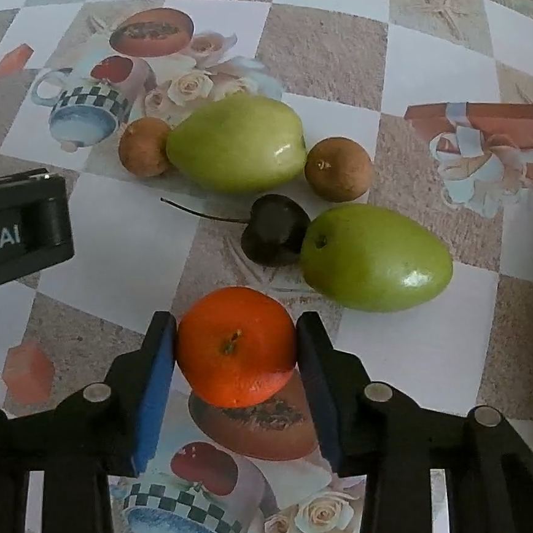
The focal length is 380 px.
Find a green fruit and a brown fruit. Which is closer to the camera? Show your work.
Green fruit: pixel (368, 256), depth ≈ 11.2 cm
Brown fruit: pixel (338, 165), depth ≈ 13.3 cm
Comparison: 11.2 < 13.3
Closer: green fruit
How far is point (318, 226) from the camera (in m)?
0.12
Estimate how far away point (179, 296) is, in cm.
14.9
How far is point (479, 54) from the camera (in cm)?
16.2
